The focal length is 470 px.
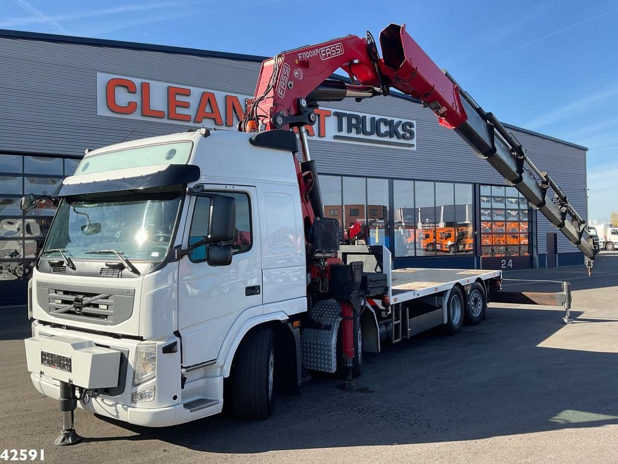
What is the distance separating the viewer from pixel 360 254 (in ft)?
25.2

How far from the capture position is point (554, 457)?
4.17m

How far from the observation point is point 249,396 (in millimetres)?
4875

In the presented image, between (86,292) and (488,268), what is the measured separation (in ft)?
80.7

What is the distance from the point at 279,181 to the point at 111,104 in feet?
39.0

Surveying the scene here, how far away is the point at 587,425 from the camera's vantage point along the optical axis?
16.1 ft

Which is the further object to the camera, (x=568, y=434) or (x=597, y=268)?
(x=597, y=268)

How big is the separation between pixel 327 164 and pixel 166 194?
15616mm

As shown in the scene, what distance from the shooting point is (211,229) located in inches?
165

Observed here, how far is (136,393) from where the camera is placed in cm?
395

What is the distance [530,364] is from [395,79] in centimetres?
497

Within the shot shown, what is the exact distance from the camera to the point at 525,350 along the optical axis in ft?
27.1

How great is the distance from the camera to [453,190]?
80.4 feet

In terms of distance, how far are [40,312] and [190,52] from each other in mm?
13879

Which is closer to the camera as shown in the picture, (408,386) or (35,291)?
(35,291)

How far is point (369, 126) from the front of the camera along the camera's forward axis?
68.9ft

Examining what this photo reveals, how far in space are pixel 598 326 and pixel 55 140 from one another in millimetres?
15503

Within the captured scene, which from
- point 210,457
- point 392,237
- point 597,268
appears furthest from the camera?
point 597,268

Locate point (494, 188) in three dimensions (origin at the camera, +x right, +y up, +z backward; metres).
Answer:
(10.55, 2.45, -26.88)

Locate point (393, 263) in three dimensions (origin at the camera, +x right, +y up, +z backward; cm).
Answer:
(385, -141, -2145)

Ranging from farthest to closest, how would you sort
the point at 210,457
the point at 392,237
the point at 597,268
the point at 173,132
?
the point at 597,268 > the point at 392,237 > the point at 173,132 > the point at 210,457

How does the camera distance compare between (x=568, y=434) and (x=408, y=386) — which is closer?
(x=568, y=434)

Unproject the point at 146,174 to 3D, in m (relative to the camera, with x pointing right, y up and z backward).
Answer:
(-1.49, 0.53, -4.35)
